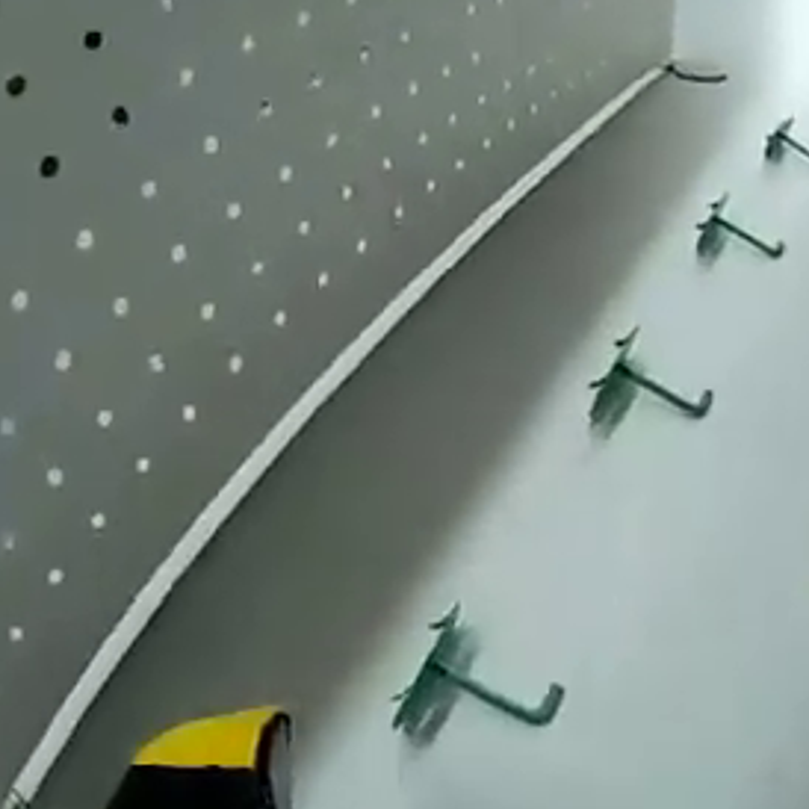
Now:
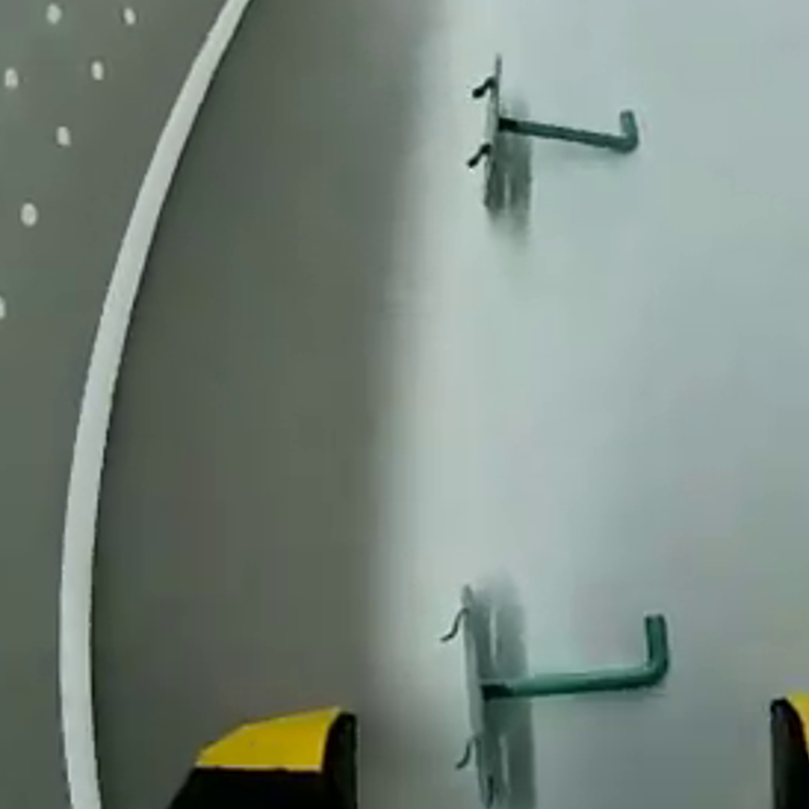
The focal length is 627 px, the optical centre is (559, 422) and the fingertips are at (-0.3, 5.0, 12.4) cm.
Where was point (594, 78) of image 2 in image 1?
[708, 361]
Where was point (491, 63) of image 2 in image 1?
[632, 328]
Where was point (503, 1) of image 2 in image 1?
[674, 286]
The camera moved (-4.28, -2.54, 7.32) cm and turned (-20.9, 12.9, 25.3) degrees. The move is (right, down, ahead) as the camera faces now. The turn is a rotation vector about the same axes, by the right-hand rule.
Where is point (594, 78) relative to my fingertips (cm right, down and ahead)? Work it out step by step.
Same point in image 1: (708, 361)
Lens distortion: significant, but it mostly cancels in the depth
With the camera's turn undone = (708, 361) rotated by (20.9, -12.9, -25.3) degrees = (478, 87)
Shift in x = 478 − 594 = -116 px
Pixels from centre = 478 − 559 = -81 px
Depth = (focal length × move right − pixels from centre × move ahead) / shift = (627 × (-4.28) − (-81) × 7.32) / (-116) = (-2683.56 − (-592.92)) / (-116) = -2090.64 / (-116) = 18.0 cm
Right of the camera ≈ 1.2 cm
Down from the camera ≈ -11.1 cm
From the fingertips = (right, down, depth) − fingertips = (1.2, -11.1, 18.0) − (-0.3, 5.0, 12.4) = (1.5, -16.1, 5.6) cm
Between the fingers? no
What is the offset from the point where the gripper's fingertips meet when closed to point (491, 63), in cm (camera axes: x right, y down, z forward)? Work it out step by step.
Same point in image 1: (632, 328)
Lens distortion: too large to triangulate
Depth by eye ≈ 17.4 cm
Right of the camera ≈ -2.1 cm
Down from the camera ≈ -11.4 cm
From the fingertips = (right, down, depth) − fingertips = (-2.1, -11.4, 17.4) − (-0.3, 5.0, 12.4) = (-1.8, -16.4, 5.0) cm
Between the fingers? no
